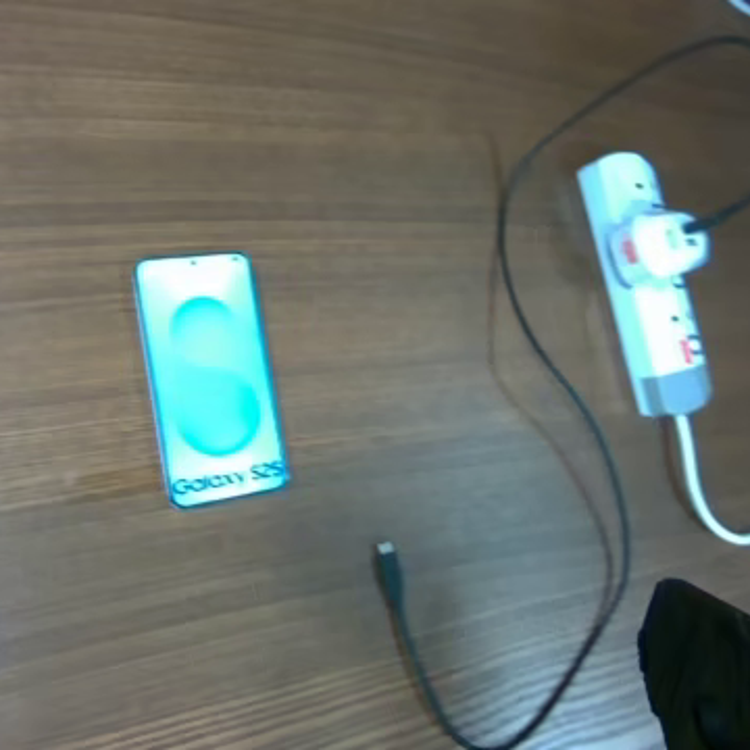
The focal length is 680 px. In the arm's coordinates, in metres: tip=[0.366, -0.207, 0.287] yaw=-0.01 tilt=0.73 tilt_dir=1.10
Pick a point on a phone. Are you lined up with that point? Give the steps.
Phone: at (201, 315)
Going straight down, the gripper lands at: (114, 529)
Error right in the image ≈ 0.041 m
Error up in the image ≈ 0.123 m
Image right, in the arm's axes = (cos(yaw), sin(yaw)) = (cos(-0.01), sin(-0.01)) = (1.000, -0.010)
Image up, in the arm's axes = (-sin(yaw), cos(yaw)) = (0.010, 1.000)
Move = error right * image right + error up * image up = 0.041 * (1.000, -0.010) + 0.123 * (0.010, 1.000) = (0.042, 0.123) m
Target = tip + move = (0.366, -0.207) + (0.042, 0.123) = (0.408, -0.084) m
Distance to move = sqrt(0.042^2 + 0.123^2) = 0.130 m
Lined up (within 0.02 m)? 0.130 >= 0.02, so no
